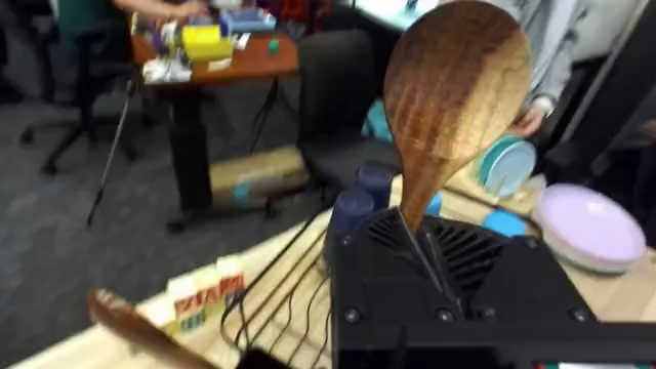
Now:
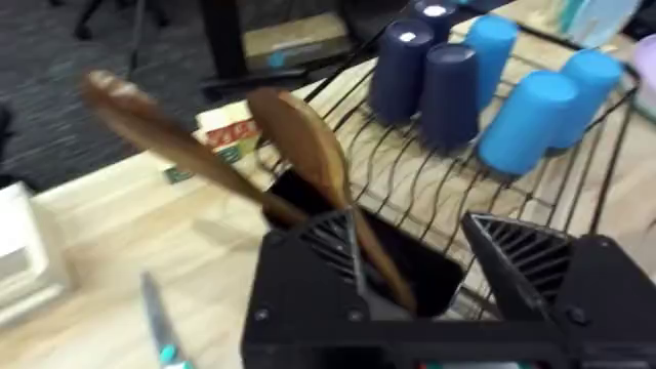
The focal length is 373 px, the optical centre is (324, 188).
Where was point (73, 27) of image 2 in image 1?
[41, 164]
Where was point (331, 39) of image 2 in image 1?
[291, 170]
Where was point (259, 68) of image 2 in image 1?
[224, 198]
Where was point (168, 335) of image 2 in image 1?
out of view
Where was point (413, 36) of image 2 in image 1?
[358, 204]
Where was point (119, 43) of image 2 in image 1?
[86, 178]
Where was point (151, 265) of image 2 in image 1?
out of view
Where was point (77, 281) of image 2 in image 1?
out of view
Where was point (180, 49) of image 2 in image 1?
[147, 182]
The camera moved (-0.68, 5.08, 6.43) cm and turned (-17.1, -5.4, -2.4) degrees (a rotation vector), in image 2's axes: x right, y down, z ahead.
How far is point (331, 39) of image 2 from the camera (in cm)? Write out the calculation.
Match in image 1: (291, 170)
Lens distortion: small
With the camera's turn undone = (291, 170) rotated by (17.1, 5.4, 2.4) degrees = (329, 53)
Parallax in y = 53 - 39 = 14 px
Pixels from centre = 53 - 188 = -135 px
Depth = (focal length * move down - pixels from centre * move ahead) / parallax = (373 * 5.08 - (-135) * 6.43) / 14 = (1894.84 - (-868.05)) / 14 = 2762.89 / 14 = 197.3 cm
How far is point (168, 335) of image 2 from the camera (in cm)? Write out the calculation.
Match in image 1: out of view, so can't triangulate
Depth ≈ 33.9 cm
